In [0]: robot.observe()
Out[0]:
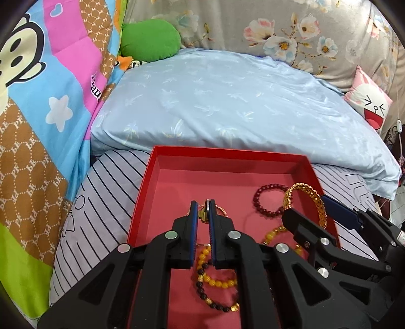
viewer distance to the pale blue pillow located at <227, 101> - 33.4 centimetres.
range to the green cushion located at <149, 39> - 54.2 centimetres.
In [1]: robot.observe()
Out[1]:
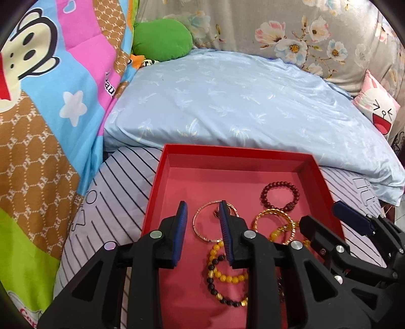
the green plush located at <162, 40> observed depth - 56.2 centimetres.
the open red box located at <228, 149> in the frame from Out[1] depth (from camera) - 22.0 centimetres.
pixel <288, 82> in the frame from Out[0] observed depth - 55.4 centimetres.
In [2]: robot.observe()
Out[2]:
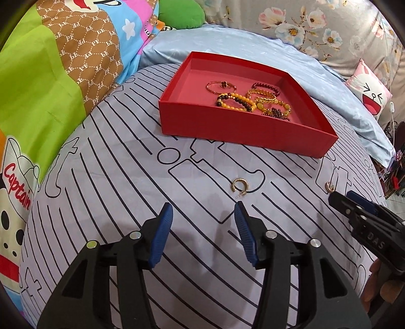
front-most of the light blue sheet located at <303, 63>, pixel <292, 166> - Pixel <292, 166>.
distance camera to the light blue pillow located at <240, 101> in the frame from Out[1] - 34.1 centimetres.
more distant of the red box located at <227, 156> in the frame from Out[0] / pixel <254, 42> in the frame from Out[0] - Pixel <254, 42> in the frame from Out[0].
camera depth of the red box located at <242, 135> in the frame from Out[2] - 17.9 centimetres.
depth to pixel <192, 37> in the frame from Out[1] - 68.3 centimetres.
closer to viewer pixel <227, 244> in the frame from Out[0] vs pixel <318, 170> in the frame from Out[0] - Pixel <227, 244> in the frame from Out[0].
